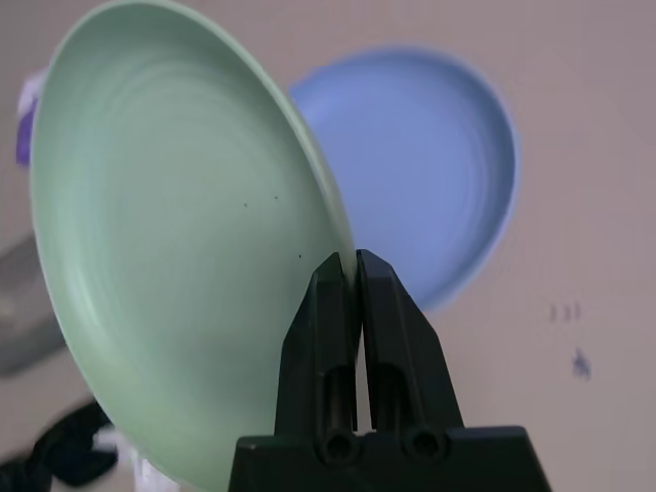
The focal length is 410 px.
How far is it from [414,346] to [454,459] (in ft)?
0.091

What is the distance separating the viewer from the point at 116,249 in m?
0.194

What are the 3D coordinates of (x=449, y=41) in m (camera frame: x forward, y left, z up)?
(0.283, -0.090, 0.145)

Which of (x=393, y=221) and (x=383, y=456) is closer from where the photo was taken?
(x=383, y=456)

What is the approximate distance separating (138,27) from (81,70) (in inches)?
1.40

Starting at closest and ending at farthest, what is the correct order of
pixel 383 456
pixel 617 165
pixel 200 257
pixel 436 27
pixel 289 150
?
1. pixel 383 456
2. pixel 289 150
3. pixel 200 257
4. pixel 617 165
5. pixel 436 27

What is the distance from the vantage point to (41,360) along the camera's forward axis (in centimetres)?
35.7

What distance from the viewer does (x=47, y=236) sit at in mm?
193

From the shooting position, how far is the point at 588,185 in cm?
22.2

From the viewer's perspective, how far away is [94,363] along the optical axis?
0.194m

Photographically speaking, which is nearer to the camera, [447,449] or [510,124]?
[447,449]

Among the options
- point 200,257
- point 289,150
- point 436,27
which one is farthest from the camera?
point 436,27

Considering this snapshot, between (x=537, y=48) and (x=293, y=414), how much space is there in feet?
0.927

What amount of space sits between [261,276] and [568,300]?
6.38 inches

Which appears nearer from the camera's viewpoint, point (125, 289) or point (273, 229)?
point (273, 229)

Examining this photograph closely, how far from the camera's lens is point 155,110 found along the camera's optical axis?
0.522ft

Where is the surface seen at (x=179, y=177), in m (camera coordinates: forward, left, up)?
(0.165, 0.059, 0.028)

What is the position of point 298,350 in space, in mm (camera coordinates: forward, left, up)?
(88, 5, -23)

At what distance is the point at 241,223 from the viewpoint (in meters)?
0.154

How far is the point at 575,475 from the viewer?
18.4 centimetres

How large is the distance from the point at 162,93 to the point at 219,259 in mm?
68

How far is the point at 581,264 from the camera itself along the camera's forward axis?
0.693ft

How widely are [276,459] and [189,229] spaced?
12.5 cm
